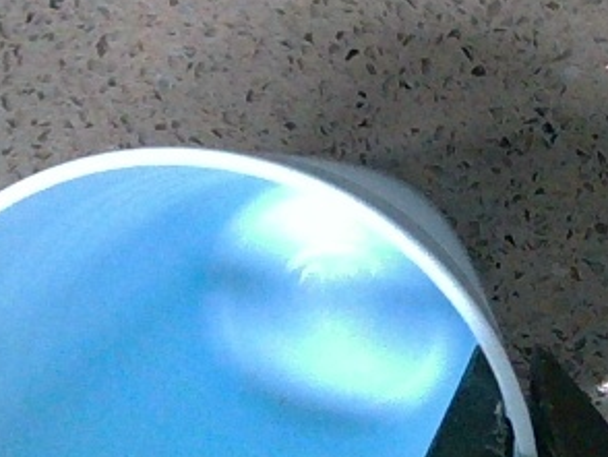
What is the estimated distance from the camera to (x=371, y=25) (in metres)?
0.165

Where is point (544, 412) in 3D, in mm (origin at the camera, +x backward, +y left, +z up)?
(-84, -25, -19)

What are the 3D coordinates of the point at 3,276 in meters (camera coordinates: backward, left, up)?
(-0.106, 0.036, -0.006)

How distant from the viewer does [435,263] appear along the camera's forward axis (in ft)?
0.268

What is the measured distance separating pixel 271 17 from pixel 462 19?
39mm

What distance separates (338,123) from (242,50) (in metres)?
0.025

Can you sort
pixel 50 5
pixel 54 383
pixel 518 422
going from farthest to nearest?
pixel 50 5
pixel 54 383
pixel 518 422

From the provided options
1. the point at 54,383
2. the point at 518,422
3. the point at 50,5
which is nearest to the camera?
the point at 518,422

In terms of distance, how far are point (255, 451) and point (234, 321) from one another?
0.026m

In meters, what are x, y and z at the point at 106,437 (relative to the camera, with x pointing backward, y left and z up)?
(-0.139, 0.031, -0.033)

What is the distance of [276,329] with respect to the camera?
0.171 m

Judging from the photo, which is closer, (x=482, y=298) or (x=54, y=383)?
(x=482, y=298)

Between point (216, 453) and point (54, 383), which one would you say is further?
point (216, 453)

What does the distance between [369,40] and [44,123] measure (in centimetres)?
7.2

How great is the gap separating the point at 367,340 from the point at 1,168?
87mm

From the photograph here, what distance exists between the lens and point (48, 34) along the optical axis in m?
0.180

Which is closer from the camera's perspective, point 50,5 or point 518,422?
point 518,422

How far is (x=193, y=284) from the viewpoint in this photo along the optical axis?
0.166m

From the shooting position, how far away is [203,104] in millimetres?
174

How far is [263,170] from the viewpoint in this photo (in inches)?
3.23

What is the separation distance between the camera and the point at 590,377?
16.2cm

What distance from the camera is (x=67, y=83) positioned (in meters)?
0.181

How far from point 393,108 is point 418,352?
0.049 meters
